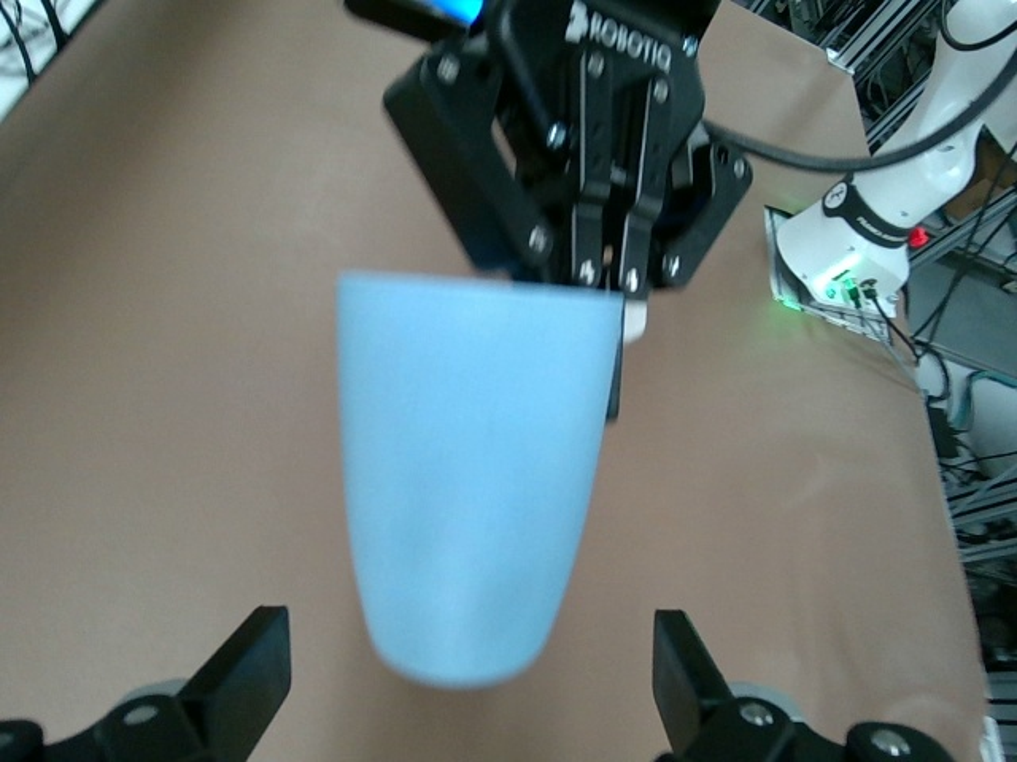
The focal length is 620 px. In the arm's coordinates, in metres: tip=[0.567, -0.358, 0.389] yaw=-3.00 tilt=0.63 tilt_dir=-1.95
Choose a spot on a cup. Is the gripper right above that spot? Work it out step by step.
Cup: pixel (471, 494)
Where the gripper would land: (470, 621)
Offset right in the image ≈ -0.006 m
Offset up in the image ≈ 0.029 m
Image right, in the arm's axes = (cos(yaw), sin(yaw)) = (cos(-3.00), sin(-3.00)) = (-0.990, -0.141)
Image up, in the arm's axes = (-sin(yaw), cos(yaw)) = (0.141, -0.990)
Move = offset right × image right + offset up × image up = -0.006 × (-0.990, -0.141) + 0.029 × (0.141, -0.990) = (0.010, -0.028) m
Goal = tip + move = (0.567, -0.358) + (0.010, -0.028) = (0.577, -0.386) m
Distance to move = √(0.010² + (-0.028)²) = 0.030 m
Lined up (within 0.02 m)? 0.030 ≥ 0.02, so no
